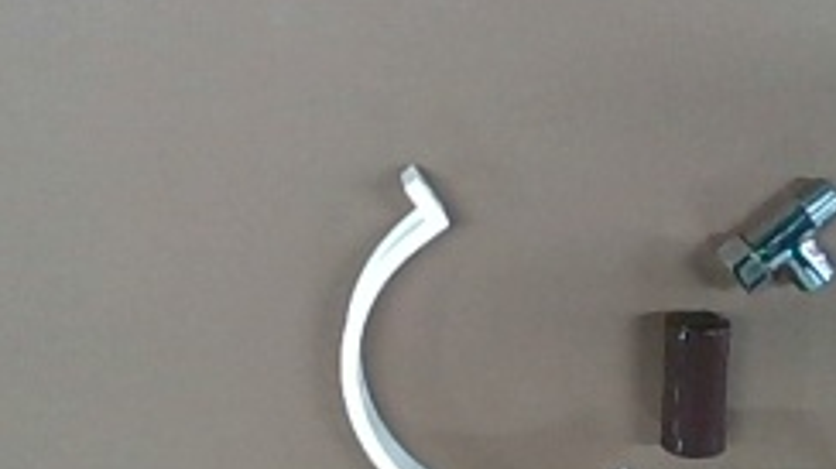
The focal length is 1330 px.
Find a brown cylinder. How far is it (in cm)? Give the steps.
Position in the image: (693, 337)
Edge pixels: (695, 313), (695, 457)
Apparent span = 457 - 313 = 144 px
True span ≈ 6.5 cm
Depth = focal length · true span / apparent span = 1330 · 6.5 / 144 = 60.0 cm
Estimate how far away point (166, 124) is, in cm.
59.0
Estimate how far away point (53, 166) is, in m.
0.593
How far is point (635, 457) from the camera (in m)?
0.621
